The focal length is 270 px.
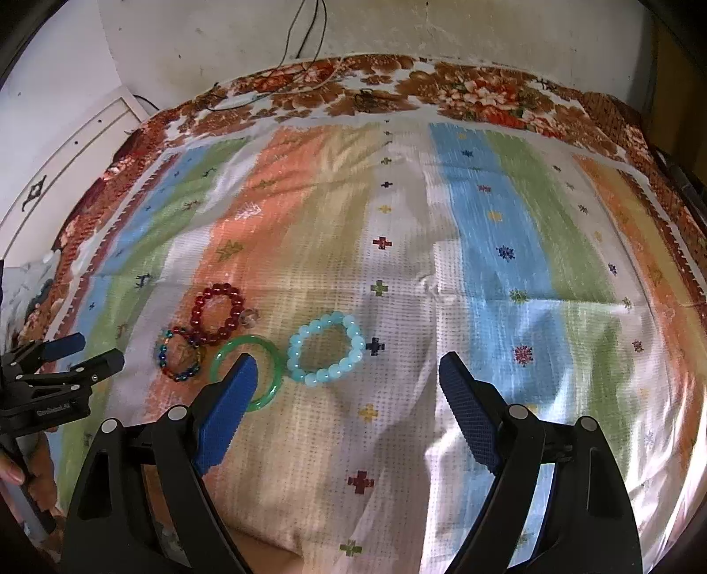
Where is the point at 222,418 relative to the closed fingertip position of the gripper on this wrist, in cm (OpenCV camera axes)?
(-4.5, 0.7, -5.3)

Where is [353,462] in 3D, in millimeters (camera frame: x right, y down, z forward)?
(0, 133, 178)

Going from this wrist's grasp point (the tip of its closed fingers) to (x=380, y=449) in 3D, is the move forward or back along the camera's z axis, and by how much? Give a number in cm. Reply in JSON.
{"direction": "forward", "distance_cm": 5.3}

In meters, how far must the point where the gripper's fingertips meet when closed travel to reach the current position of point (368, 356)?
0.098

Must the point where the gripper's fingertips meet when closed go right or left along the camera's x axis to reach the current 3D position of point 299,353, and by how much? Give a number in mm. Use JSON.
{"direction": "left", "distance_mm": 48}

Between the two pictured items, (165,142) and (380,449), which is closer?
(380,449)

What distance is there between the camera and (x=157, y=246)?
0.342m

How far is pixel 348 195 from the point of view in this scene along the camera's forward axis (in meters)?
0.344

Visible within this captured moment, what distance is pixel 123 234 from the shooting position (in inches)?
15.17

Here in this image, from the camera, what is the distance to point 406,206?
1.035ft

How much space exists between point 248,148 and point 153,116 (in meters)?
0.730

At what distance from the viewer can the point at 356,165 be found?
38.5 centimetres

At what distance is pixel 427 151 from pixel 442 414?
38.5 cm

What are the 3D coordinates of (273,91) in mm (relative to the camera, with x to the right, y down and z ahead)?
(-234, -588, 623)

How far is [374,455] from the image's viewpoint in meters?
0.180

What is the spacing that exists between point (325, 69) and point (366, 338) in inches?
32.08

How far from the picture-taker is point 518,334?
0.218 metres

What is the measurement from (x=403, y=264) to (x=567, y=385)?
205 mm

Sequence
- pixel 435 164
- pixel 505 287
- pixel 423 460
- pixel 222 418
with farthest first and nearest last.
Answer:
pixel 435 164, pixel 505 287, pixel 423 460, pixel 222 418

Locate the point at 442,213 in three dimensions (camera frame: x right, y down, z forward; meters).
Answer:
(0.106, -0.089, 0.299)

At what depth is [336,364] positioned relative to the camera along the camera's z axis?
0.221m

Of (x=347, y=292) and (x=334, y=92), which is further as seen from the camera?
(x=334, y=92)

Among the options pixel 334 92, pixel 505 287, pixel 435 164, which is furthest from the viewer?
pixel 334 92

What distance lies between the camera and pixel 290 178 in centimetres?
38.6

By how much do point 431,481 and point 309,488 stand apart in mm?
93

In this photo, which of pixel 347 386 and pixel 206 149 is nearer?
pixel 347 386

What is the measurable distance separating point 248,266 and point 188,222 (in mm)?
176
